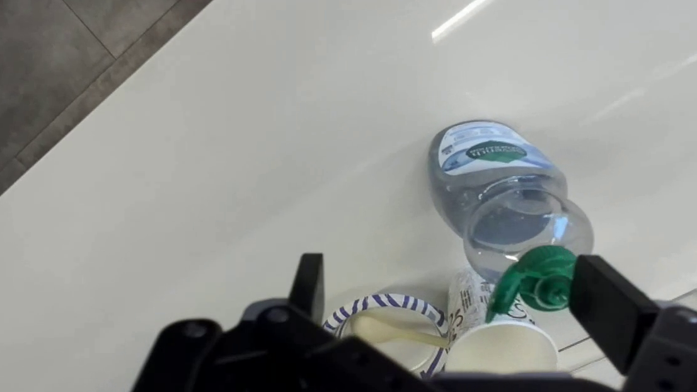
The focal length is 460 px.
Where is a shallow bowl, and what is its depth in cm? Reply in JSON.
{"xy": [387, 300], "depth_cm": 43.0}
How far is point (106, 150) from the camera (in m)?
0.41
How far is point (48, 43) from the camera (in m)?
1.25
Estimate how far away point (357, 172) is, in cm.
41.3
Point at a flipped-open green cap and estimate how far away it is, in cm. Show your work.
Pixel: (546, 261)
Endpoints: (525, 253), (534, 309)
Apparent size = sqrt((534 - 525)**2 + (309 - 253)**2) = 57 px
Real size ~ 2.5 cm
Depth = focal length * real size / apparent size = 460 * 2.5 / 57 = 20.2 cm
